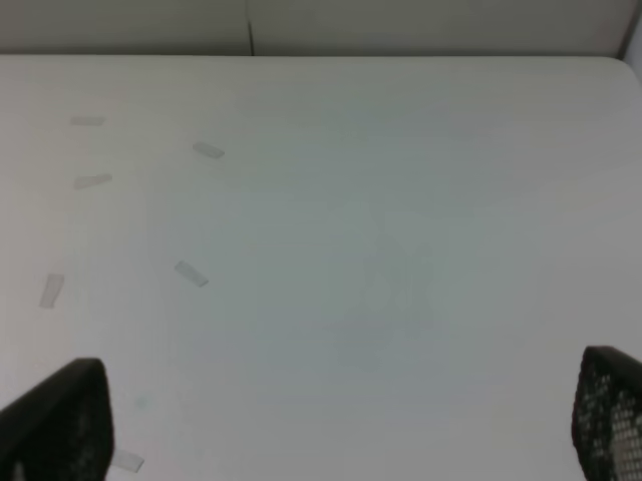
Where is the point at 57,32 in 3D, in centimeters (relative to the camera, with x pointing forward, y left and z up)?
(66.7, 28.7, 22.6)

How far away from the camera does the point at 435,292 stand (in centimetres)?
45.5

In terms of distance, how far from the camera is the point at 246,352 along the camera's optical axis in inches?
16.58

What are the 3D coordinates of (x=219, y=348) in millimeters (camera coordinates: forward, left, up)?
(424, 72, -74)

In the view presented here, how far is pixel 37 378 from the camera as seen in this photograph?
41.0 cm

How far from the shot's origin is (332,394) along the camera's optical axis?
399mm

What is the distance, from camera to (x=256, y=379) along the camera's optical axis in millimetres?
407

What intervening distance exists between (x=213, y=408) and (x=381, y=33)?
0.44 metres

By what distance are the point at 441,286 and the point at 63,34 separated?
1.634 feet

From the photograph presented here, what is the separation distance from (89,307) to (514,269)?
12.51 inches

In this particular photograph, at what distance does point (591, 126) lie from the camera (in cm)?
58.8

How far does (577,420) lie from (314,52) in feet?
2.05

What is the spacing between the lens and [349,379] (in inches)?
16.01

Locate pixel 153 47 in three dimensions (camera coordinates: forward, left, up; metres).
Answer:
(0.679, 0.187, 0.214)

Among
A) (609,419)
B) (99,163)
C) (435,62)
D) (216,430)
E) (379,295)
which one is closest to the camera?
(609,419)

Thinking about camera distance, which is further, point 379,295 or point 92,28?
point 92,28

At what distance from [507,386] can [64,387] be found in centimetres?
35.2

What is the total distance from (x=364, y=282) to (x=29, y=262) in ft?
0.85

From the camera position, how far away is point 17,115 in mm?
601

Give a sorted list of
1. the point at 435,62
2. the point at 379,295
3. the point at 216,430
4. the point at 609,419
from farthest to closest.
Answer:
the point at 435,62
the point at 379,295
the point at 216,430
the point at 609,419

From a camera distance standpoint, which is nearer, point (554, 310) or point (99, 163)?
point (554, 310)

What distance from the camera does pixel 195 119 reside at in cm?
59.7

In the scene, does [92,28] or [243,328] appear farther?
[92,28]
